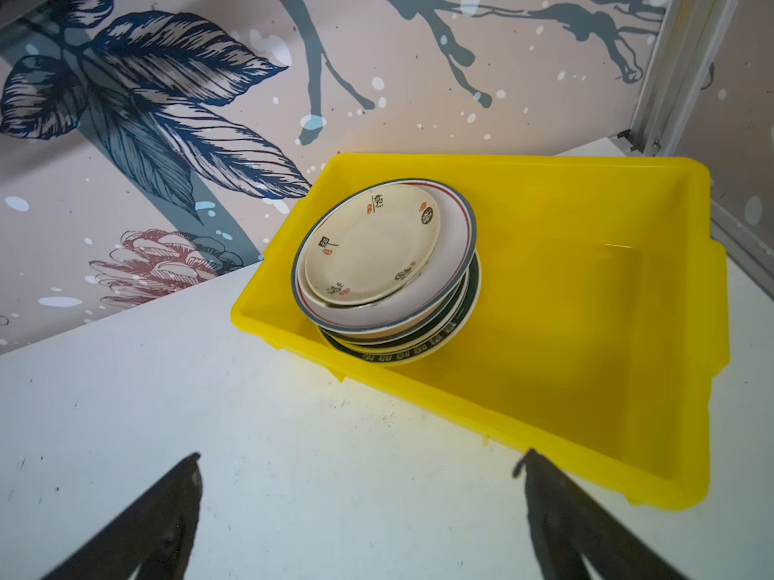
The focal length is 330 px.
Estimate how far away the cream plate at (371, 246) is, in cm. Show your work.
Real size: about 15.4 cm
Edge pixels: (309, 287), (435, 202)
Size in the image = sqrt((435 - 309)^2 + (287 - 202)^2) = 152 px
Distance from the camera = focal length * real size / size in the image = 330 * 15.4 / 152 = 33.4 cm
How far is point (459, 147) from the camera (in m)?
0.44
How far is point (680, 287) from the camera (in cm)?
21.5
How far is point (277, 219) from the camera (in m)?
0.49
